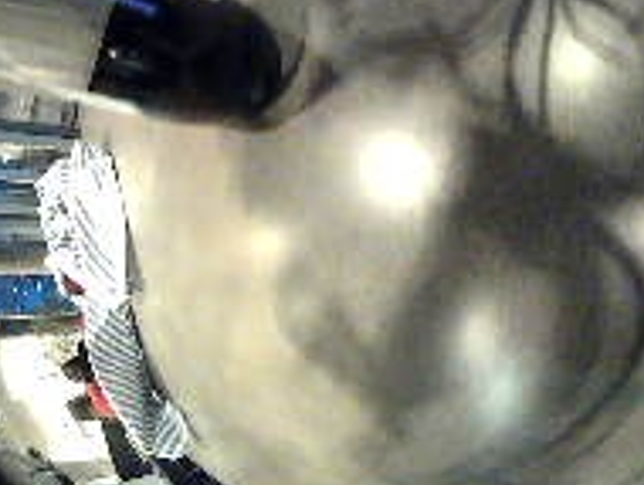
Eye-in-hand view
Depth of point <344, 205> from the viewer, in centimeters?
7.4 cm.
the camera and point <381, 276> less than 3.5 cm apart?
No.
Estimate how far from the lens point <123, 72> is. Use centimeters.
3.9 cm.
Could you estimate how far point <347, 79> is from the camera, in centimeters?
6.4 cm.
